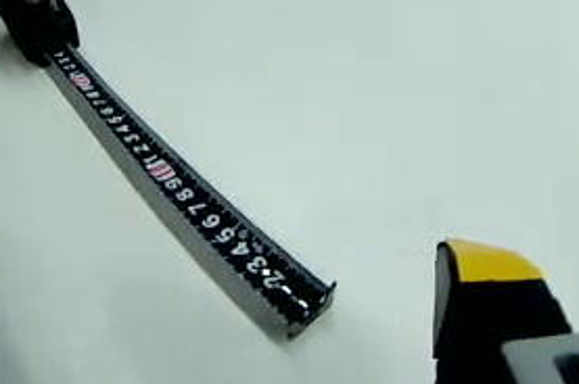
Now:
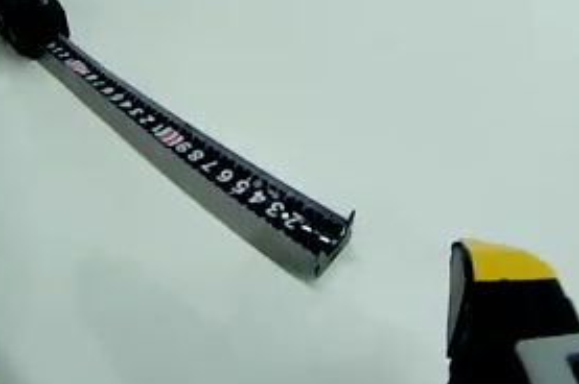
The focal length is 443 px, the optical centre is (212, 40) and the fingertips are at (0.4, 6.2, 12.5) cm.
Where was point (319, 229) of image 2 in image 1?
[299, 293]
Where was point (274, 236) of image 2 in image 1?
[252, 295]
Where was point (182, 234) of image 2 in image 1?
[162, 276]
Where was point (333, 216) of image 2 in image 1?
[315, 280]
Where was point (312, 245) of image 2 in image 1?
[288, 309]
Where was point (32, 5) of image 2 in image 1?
[40, 12]
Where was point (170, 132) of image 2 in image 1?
[162, 165]
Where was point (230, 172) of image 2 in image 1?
[217, 217]
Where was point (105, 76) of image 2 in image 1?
[107, 94]
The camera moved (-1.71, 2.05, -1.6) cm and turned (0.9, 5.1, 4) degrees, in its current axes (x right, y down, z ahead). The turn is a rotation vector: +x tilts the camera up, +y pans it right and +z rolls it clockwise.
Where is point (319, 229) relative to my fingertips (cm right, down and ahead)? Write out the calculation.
Same point in image 1: (299, 293)
Lens distortion: too large to triangulate
Estimated depth: about 16.3 cm
Right of the camera: about 4.3 cm
Down from the camera: about 7.6 cm
From the fingertips = (right, down, depth) - fingertips = (4.3, 7.6, 16.3) - (0.4, 6.2, 12.5) = (3.9, 1.4, 3.8) cm
Would closing now pinch that exact spot? no
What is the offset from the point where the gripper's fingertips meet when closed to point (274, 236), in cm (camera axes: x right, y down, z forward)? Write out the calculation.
Same point in image 1: (252, 295)
Lens distortion: too large to triangulate
Estimated depth: about 17.2 cm
Right of the camera: about 2.6 cm
Down from the camera: about 8.3 cm
From the fingertips = (right, down, depth) - fingertips = (2.6, 8.3, 17.2) - (0.4, 6.2, 12.5) = (2.2, 2.1, 4.7) cm
Would closing now pinch that exact spot? no
